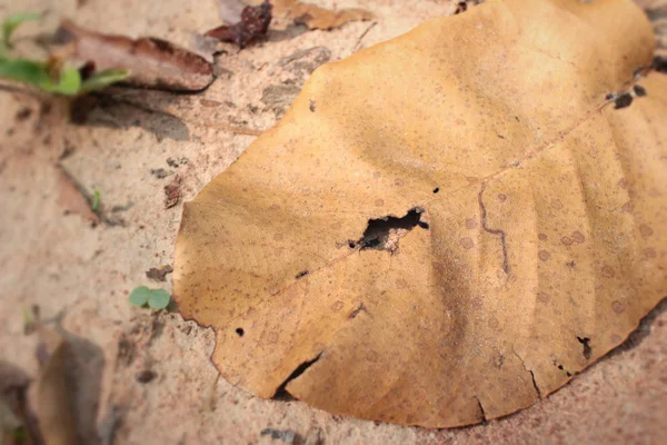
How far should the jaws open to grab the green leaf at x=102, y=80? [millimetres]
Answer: about 6 millimetres
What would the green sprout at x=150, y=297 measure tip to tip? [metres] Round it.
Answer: about 0.01 metres
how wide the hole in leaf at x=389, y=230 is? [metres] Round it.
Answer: about 0.01 metres
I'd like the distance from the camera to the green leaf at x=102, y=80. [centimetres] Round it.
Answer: about 22 centimetres
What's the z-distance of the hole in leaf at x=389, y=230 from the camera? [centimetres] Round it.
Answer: about 18 centimetres
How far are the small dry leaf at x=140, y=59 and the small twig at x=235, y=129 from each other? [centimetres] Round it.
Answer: about 4 centimetres
